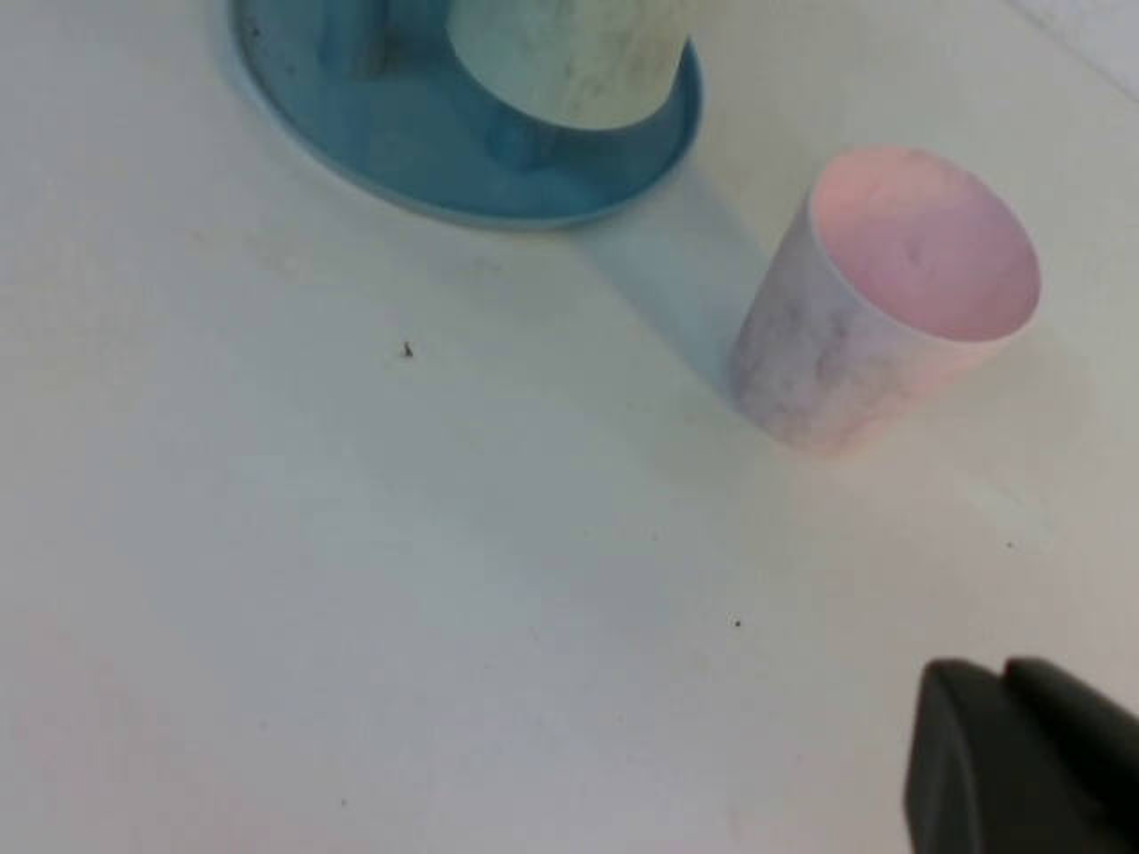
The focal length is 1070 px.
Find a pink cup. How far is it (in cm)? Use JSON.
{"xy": [903, 276], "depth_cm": 37.3}
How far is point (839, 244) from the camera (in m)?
0.371
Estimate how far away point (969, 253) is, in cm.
35.6
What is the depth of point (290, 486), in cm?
32.3
